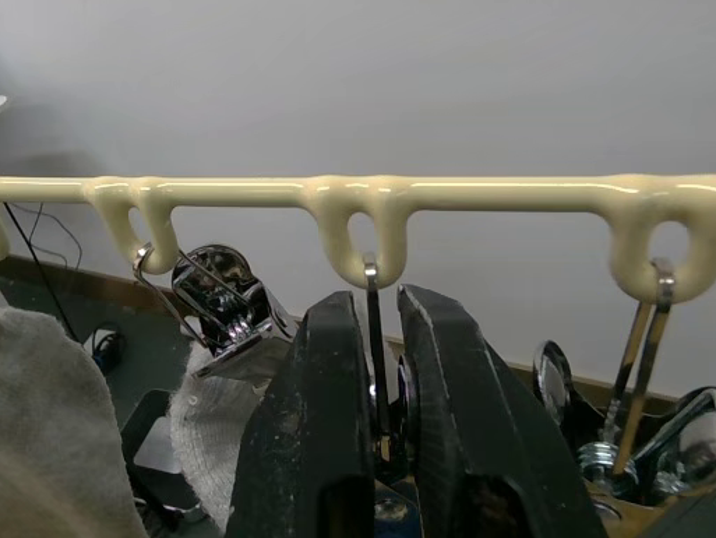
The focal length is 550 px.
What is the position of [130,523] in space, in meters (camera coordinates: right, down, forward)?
(-0.106, 0.118, 0.250)

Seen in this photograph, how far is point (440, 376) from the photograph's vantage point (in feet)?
0.236

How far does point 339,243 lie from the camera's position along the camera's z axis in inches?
4.66

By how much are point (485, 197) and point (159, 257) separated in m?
0.077

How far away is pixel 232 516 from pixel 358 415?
18 mm

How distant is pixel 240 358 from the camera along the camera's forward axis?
12.7 cm

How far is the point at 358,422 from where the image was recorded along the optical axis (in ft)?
0.211

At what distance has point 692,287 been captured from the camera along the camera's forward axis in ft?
0.365

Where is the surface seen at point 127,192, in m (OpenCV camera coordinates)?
(-0.053, -0.018, 0.121)

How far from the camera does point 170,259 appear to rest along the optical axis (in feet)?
0.430

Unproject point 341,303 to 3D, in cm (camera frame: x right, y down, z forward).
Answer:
(-0.3, 0.6, 8.9)

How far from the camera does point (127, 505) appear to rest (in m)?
0.250

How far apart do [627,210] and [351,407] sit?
2.65 inches

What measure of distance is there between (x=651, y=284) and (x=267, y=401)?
3.30 inches

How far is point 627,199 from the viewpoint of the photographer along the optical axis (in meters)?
0.100

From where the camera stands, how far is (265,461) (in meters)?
0.063
